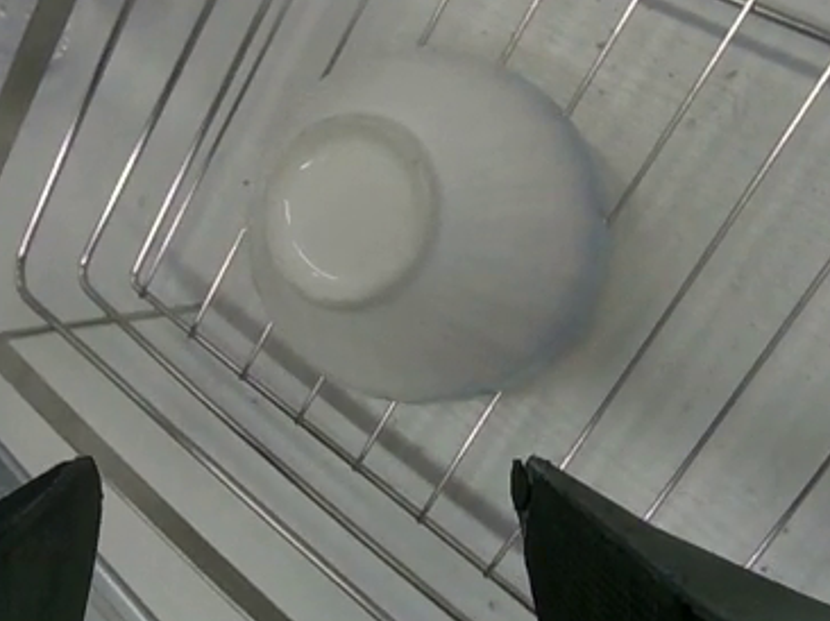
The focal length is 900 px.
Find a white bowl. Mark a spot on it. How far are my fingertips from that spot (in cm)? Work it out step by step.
Where the fingertips would meet: pixel (302, 450), depth ≈ 14.9 cm
White bowl: pixel (425, 227), depth ≈ 24.2 cm
Ahead = object depth - fingertip depth = 24.2 - 14.9 = 9.3 cm
Right of the fingertips ≈ 3.2 cm
Down from the fingertips ≈ -4.9 cm
Total distance = √(ahead² + right² + down²) = √(9.3² + 3.2² + (-4.9)²) = 11.0 cm
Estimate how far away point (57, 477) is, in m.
0.128
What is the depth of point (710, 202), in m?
0.289
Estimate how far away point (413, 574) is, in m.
0.339
